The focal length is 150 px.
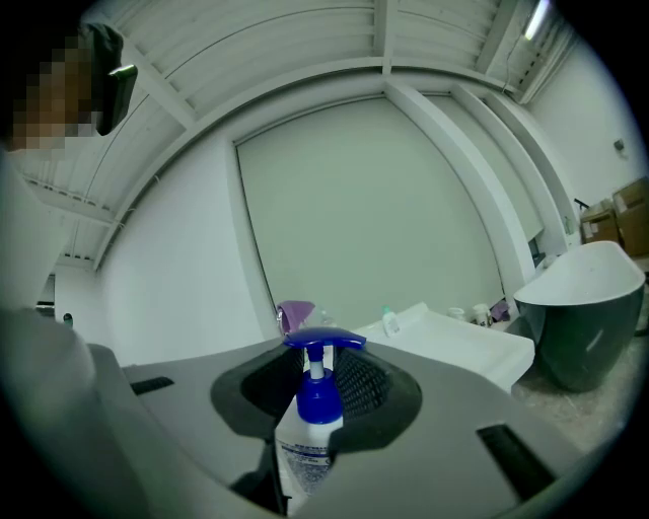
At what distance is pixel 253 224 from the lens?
963mm

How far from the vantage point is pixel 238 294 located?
28.90 inches

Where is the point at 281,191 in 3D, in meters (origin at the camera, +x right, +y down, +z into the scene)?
(-0.275, -0.468, 0.962)

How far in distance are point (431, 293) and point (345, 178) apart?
877 mm

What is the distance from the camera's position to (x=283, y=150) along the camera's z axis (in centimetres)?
100.8

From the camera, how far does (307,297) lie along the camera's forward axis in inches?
33.78

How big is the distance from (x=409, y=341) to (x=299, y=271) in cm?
64.7

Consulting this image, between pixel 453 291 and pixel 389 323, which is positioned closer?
pixel 389 323

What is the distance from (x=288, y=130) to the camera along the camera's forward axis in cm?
103.5

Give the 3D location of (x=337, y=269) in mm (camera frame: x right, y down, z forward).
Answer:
(84, 50, 853)

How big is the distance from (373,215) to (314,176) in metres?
0.46

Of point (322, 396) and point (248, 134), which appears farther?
point (248, 134)

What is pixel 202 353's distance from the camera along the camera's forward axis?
2.402ft

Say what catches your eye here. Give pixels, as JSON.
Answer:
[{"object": "bottle", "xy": [307, 431]}]

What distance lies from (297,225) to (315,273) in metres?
0.31

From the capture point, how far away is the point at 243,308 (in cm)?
72.0

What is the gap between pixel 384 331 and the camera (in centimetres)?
55.8

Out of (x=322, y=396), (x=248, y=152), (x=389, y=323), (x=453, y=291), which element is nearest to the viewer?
(x=322, y=396)
